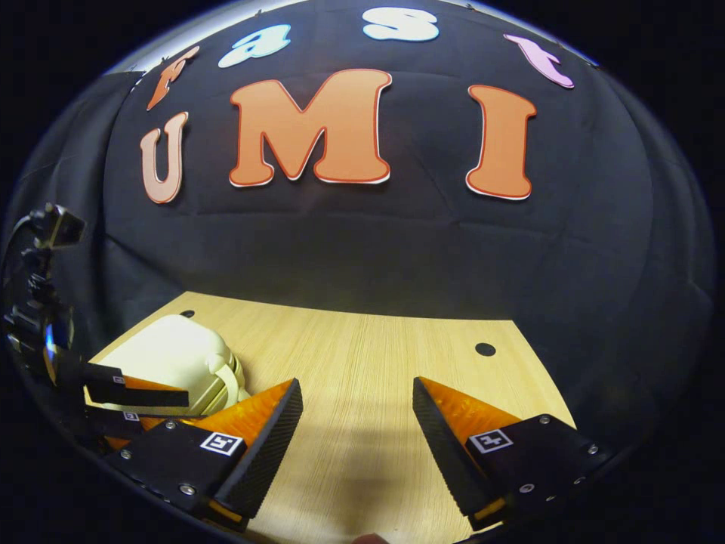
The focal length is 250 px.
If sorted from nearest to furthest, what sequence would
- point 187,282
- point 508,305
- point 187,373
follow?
point 187,373, point 508,305, point 187,282

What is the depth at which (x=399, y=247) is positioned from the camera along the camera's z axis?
1.684 feet

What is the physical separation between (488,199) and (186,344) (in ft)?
2.021

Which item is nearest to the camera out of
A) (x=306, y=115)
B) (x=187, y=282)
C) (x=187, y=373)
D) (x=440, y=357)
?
(x=187, y=373)

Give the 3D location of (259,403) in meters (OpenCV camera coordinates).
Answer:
(-0.056, 0.081, 0.106)

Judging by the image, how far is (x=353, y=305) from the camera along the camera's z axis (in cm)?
62.4

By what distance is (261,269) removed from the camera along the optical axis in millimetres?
594

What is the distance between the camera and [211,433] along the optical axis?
0.063 meters

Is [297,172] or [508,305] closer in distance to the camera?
[297,172]

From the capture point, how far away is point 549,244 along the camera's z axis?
44.9cm

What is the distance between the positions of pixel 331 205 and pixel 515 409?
1.913ft

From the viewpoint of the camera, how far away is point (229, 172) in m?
0.460

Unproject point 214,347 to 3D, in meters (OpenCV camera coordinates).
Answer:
(-0.228, 0.131, 0.311)

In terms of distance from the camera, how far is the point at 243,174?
45.8 cm

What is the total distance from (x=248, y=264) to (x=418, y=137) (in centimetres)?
52.3

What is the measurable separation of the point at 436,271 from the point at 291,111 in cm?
51.0

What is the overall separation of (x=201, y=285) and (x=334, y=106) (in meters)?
0.678

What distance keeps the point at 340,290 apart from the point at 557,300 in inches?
23.93

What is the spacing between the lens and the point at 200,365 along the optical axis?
27.1 cm

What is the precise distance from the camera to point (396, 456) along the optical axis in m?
0.255

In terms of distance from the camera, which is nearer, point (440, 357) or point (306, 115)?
point (306, 115)

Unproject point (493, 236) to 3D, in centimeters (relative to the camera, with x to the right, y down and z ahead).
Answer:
(28.2, -8.9, 46.6)

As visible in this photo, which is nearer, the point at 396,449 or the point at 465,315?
the point at 396,449
